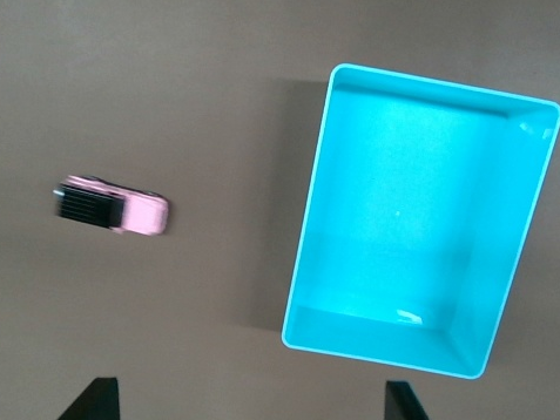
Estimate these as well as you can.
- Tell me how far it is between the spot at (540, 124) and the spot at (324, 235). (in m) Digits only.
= 0.278
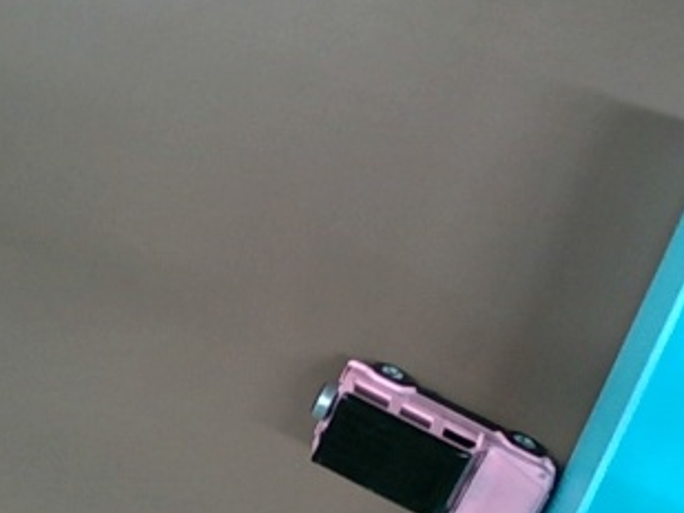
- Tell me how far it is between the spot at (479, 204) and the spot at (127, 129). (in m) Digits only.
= 0.194
